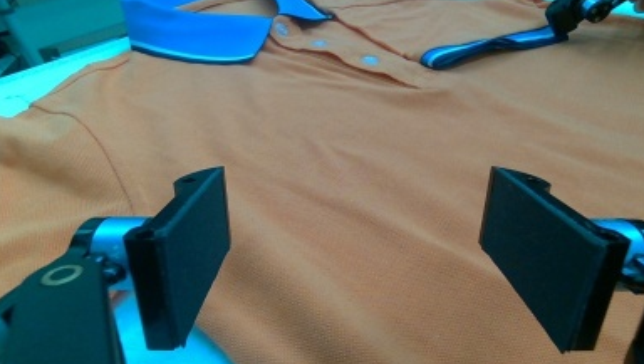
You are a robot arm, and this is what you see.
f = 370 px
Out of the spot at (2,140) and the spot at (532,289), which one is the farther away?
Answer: spot at (2,140)
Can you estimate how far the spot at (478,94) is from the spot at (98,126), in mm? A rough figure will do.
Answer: 250
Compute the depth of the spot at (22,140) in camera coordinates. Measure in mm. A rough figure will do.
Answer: 201
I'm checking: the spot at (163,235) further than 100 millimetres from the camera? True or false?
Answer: False.
